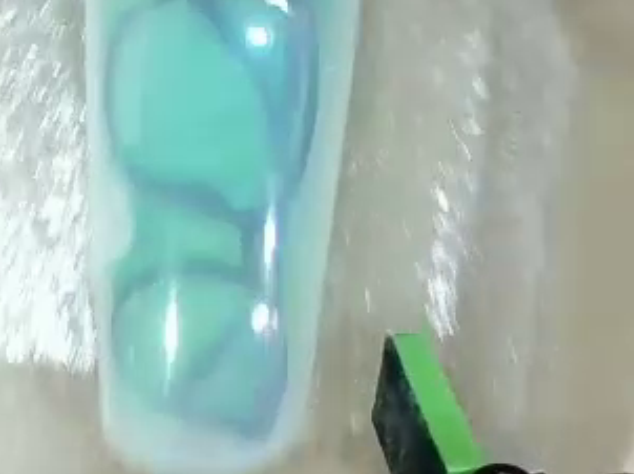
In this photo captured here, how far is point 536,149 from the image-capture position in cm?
20.2

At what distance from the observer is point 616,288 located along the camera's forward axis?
0.19 meters

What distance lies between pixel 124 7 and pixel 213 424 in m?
0.12

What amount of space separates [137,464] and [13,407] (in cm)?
4.5

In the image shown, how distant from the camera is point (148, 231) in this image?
0.602ft

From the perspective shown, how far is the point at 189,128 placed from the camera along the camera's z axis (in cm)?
17.1

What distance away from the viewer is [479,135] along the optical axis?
21.2 cm

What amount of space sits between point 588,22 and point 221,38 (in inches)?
3.50

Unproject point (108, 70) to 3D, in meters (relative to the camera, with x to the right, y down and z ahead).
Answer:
(-0.048, -0.038, 0.167)

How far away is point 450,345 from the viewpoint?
24.9 cm

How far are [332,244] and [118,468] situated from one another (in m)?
0.11

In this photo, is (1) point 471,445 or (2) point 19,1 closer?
(1) point 471,445

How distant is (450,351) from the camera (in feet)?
0.82

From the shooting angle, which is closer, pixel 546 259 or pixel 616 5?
pixel 616 5

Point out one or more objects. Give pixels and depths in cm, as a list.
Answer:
- mint-green case (221, 187): 17.8 cm

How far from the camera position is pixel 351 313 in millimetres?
236

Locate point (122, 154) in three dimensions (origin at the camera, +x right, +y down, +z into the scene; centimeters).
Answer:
(-4.6, -1.9, 17.5)

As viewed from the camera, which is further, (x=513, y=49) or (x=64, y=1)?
(x=513, y=49)
